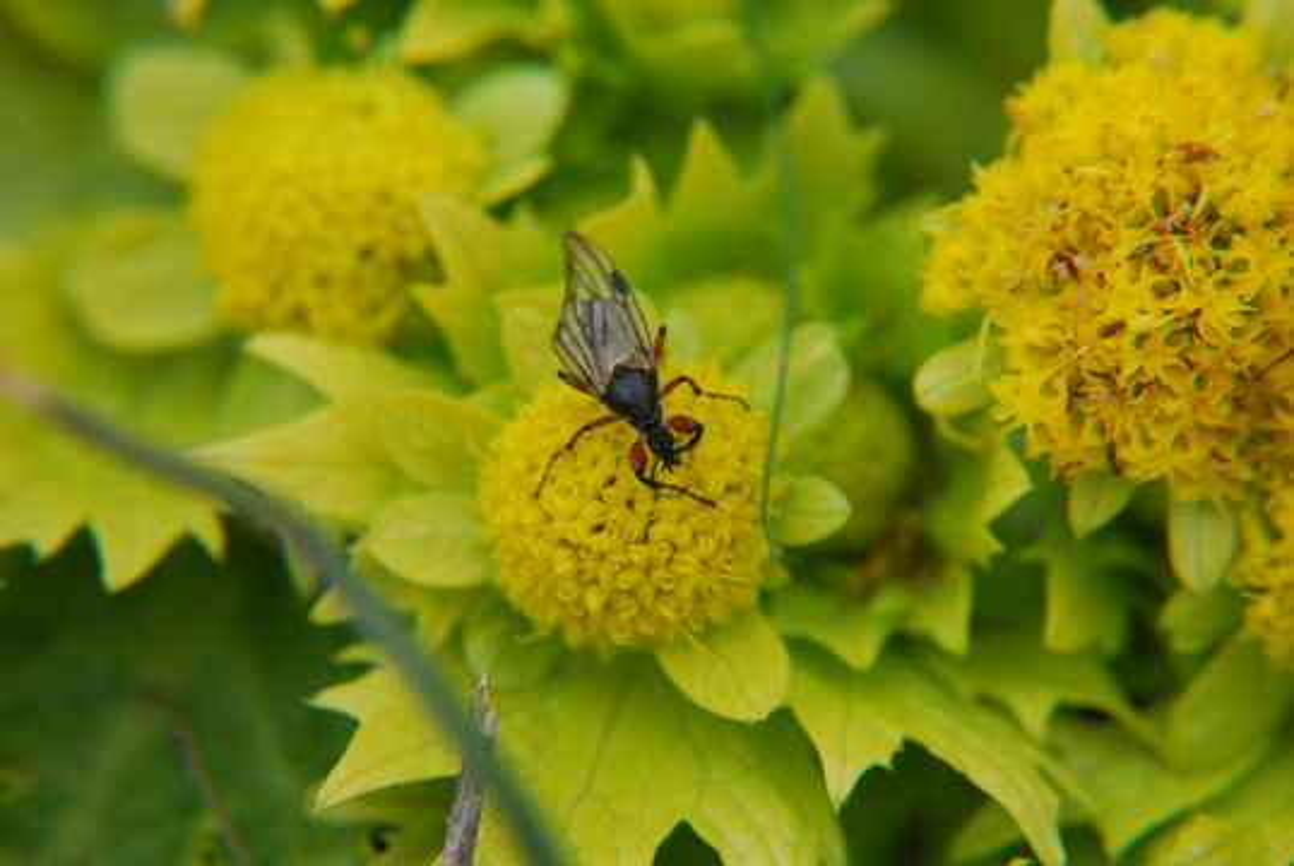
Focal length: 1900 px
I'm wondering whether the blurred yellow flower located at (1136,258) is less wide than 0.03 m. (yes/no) yes
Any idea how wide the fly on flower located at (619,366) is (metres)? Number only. 0.003
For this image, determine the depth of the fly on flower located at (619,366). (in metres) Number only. 0.065
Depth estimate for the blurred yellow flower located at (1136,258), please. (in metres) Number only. 0.063
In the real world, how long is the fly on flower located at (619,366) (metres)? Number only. 0.010
